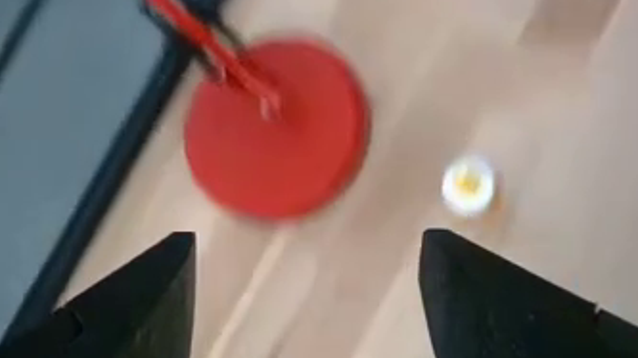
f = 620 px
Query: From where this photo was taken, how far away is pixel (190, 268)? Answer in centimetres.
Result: 9.0 centimetres
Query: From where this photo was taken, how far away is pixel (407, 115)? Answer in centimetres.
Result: 46.1 centimetres
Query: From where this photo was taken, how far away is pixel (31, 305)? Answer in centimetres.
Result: 50.4 centimetres
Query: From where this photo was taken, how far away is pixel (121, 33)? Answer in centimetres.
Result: 174.4 centimetres
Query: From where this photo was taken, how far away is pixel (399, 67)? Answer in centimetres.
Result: 47.2 centimetres
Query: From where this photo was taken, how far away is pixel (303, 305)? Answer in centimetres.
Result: 44.9 centimetres
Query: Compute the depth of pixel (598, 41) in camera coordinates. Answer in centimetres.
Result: 43.3 centimetres
